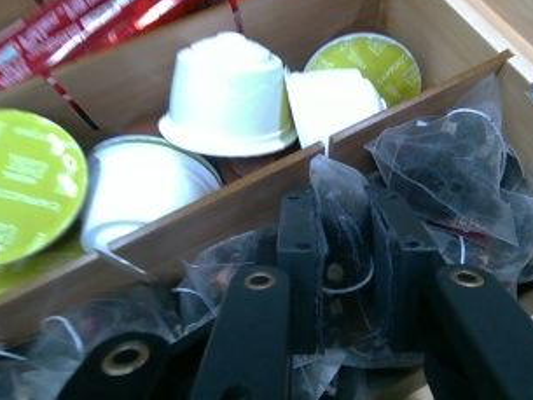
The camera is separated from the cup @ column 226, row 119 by 12.8 centimeters.
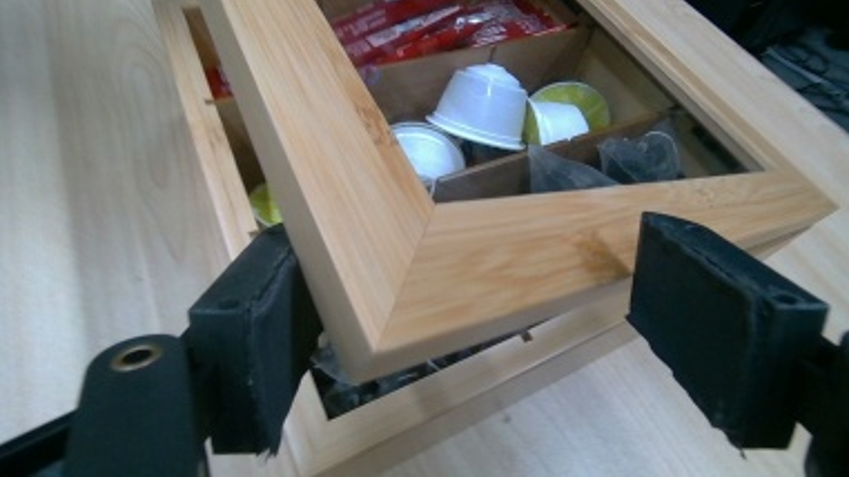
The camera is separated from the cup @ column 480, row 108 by 22.9 centimeters.
